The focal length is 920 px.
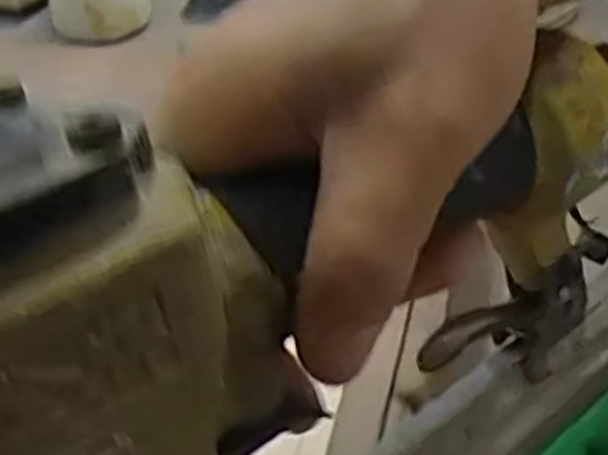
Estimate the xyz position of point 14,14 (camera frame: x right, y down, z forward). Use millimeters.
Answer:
(-203, -152, 677)

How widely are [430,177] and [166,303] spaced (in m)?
0.059

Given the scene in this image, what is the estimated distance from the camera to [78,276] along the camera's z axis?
14.5cm

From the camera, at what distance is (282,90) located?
0.607 ft

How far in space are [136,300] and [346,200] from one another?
0.161 ft

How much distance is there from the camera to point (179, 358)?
6.30 inches

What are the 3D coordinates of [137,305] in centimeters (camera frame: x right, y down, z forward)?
(-2.6, 1.2, 15.2)

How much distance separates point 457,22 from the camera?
7.38 inches

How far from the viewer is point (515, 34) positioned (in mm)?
190

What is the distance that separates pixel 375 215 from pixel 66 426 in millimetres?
67

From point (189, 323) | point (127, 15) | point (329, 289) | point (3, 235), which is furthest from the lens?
point (127, 15)

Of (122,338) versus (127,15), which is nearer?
(122,338)

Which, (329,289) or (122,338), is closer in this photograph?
(122,338)

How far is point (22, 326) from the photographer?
0.140 m

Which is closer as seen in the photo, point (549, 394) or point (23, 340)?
point (23, 340)

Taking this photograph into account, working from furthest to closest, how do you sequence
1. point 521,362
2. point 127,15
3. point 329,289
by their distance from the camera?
point 127,15 → point 521,362 → point 329,289

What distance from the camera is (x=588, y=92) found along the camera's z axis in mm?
232

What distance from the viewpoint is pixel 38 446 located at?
14.7 cm

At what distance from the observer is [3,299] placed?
5.50 inches

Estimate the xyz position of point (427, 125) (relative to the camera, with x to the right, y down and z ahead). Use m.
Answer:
(0.024, -0.020, 0.179)

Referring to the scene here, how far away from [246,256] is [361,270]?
2.3cm

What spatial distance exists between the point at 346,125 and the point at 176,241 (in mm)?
48
